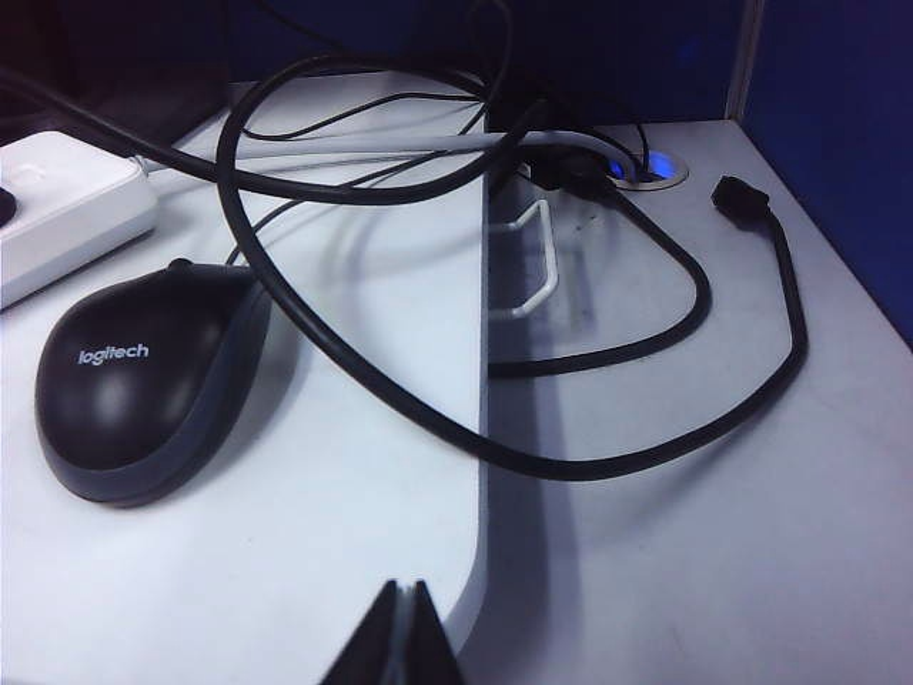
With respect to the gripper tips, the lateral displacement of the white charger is 0.154 metres to the left.
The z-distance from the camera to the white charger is 0.275 metres.
